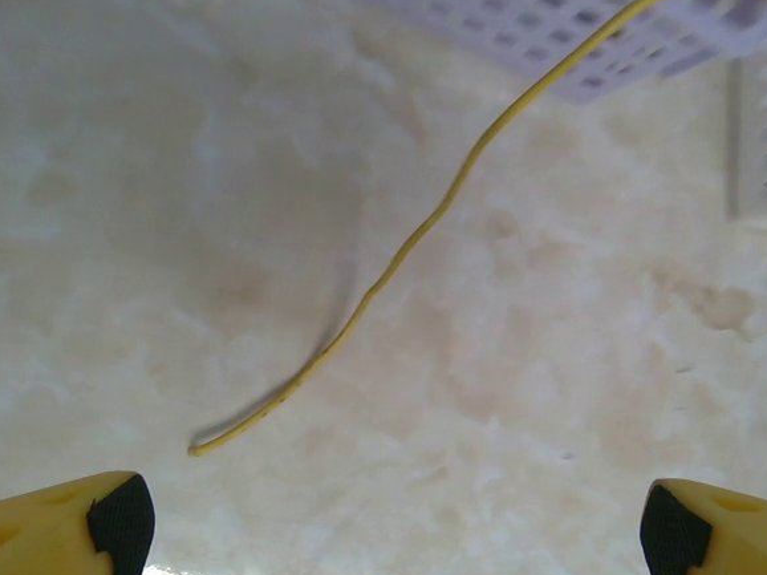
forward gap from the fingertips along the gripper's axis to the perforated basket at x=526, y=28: 15 cm
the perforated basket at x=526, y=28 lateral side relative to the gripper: right
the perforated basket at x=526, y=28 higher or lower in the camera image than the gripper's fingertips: higher
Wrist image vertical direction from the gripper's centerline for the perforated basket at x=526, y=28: up
